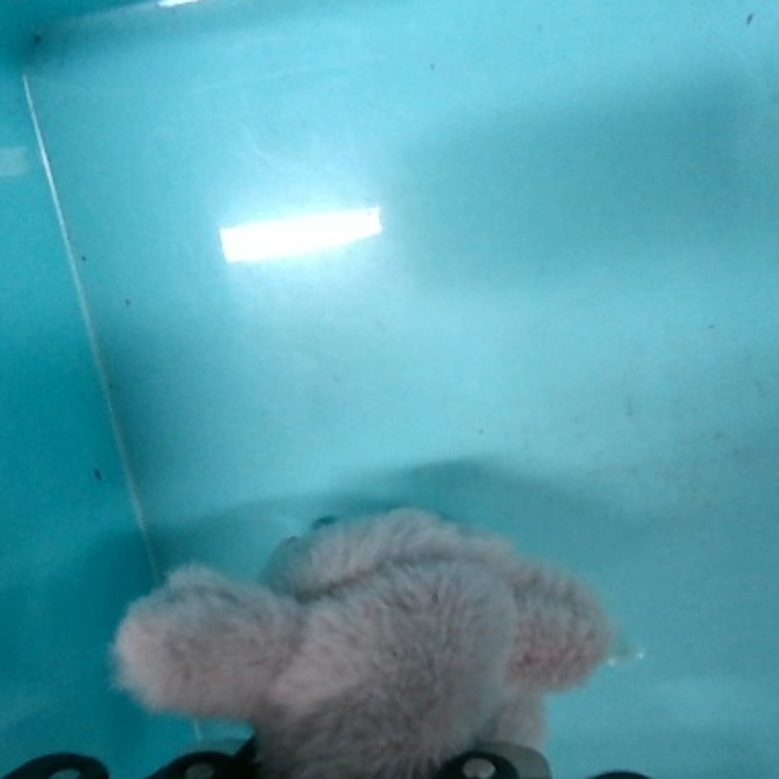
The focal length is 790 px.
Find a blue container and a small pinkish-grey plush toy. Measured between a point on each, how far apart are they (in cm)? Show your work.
Blue container: at (673, 278), depth ≈ 15.6 cm
Small pinkish-grey plush toy: at (396, 641), depth ≈ 12.0 cm
Offset in the image plane ≈ 8.2 cm
Depth offset = 15.6 - 12.0 = 3.6 cm
Straight-line distance = √(offset in the image plane² + depth offset²) = √(8.2² + 3.6²) = 9.0 cm
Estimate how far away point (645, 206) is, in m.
0.153
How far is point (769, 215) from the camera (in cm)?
15.1
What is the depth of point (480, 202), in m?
0.157
